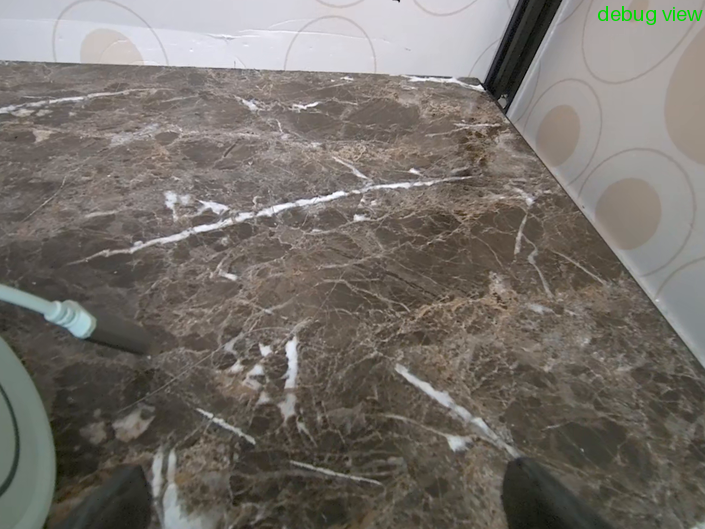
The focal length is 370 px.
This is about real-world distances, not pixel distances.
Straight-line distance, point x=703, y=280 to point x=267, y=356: 316 millimetres.
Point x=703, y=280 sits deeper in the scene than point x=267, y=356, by 105 millimetres.
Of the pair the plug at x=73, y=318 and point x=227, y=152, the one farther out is point x=227, y=152.
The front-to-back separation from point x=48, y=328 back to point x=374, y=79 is 206 millimetres.
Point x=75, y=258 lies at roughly 193 millimetres from the camera.
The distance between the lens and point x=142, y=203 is 225 millimetres.
